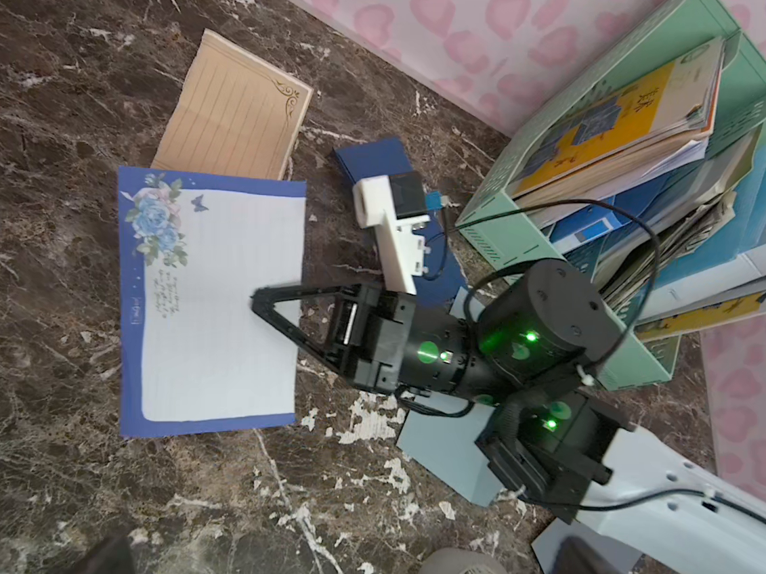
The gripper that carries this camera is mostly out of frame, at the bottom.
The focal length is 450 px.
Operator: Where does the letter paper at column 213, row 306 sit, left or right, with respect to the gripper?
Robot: left
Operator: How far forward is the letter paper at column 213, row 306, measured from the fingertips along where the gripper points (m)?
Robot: about 0.221 meters
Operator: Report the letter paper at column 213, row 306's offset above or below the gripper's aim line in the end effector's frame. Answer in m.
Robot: down: 0.057 meters
